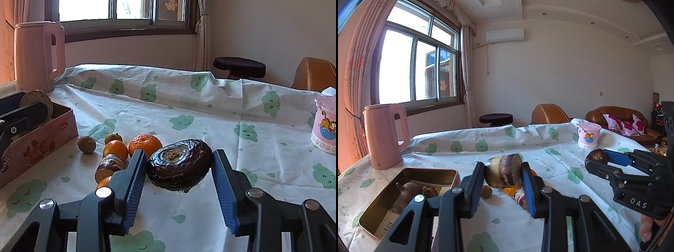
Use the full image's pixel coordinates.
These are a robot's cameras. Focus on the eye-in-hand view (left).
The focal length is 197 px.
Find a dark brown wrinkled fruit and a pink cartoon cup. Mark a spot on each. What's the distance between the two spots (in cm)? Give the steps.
Dark brown wrinkled fruit: at (180, 168), depth ≈ 10.4 cm
Pink cartoon cup: at (335, 128), depth ≈ 25.4 cm
Difference across the image ≈ 26.9 cm
Depth difference = 25.4 − 10.4 = 15.0 cm
Total distance = √(difference across the image² + depth difference²) = √(26.9² + 15.0²) = 30.8 cm
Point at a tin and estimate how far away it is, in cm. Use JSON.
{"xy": [40, 142], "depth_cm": 23.2}
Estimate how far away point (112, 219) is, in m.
0.06
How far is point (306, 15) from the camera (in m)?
1.77
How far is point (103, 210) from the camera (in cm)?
6.6
